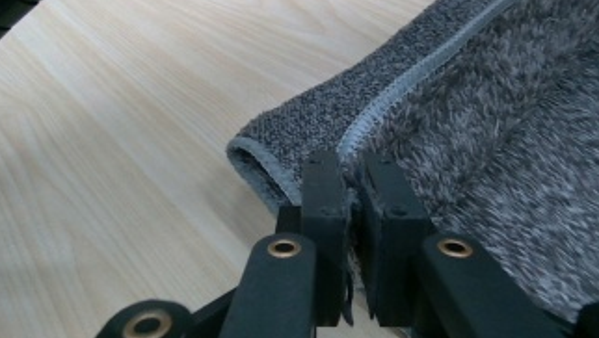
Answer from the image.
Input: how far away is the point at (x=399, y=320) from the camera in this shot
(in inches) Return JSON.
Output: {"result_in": 3.1}
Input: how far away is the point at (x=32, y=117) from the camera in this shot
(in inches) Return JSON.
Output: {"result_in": 9.0}
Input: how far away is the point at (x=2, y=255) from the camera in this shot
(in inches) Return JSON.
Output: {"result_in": 7.0}
